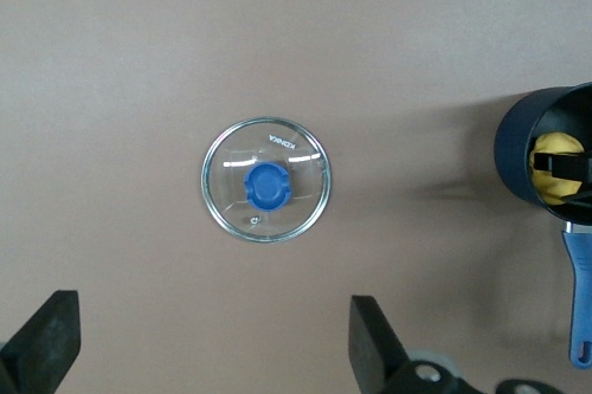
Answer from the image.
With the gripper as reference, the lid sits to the right.
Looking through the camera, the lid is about 57 cm away.
